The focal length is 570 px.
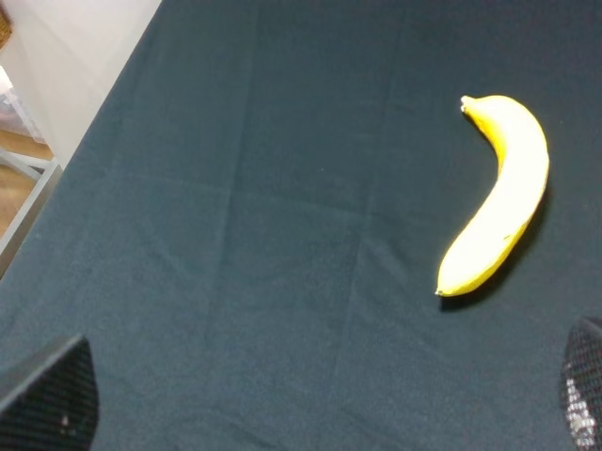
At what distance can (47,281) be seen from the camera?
39.3 centimetres

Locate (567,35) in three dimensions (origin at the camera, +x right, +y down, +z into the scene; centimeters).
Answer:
(24.6, -18.3, 54.3)

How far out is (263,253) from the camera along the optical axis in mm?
407

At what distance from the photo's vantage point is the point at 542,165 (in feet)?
1.378

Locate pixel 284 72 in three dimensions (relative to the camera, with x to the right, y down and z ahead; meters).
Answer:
(-0.019, -0.138, 0.506)

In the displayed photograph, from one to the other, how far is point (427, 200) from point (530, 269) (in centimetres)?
8.7

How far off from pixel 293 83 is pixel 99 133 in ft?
0.551

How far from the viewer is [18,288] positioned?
39.0 cm

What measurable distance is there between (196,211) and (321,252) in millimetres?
99

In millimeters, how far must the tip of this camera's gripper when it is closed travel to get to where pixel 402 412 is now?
244

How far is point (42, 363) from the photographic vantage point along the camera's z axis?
0.113m

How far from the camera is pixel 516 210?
397 millimetres

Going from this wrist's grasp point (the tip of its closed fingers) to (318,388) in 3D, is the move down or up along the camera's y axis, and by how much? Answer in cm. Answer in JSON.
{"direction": "down", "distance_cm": 6.9}

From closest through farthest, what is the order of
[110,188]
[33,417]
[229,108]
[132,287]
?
[33,417] → [132,287] → [110,188] → [229,108]

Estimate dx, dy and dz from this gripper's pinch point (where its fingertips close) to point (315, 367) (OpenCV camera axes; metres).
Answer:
(0.002, 0.058, 0.238)

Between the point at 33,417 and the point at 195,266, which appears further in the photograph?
the point at 195,266

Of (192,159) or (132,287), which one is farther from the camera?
(192,159)

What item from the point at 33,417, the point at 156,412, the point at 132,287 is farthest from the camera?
the point at 132,287

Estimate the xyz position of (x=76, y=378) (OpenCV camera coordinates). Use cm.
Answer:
(-4.5, 2.9, 11.2)

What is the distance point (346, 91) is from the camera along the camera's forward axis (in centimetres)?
49.5

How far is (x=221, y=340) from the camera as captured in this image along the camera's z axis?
37.1 cm

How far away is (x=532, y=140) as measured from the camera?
433 millimetres

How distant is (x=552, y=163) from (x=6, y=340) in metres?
0.418

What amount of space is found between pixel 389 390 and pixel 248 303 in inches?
4.23

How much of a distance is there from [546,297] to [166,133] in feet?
1.020

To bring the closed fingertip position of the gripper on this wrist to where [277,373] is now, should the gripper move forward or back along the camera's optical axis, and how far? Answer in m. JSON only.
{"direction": "forward", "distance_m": 0.236}

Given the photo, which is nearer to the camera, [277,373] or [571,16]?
[277,373]
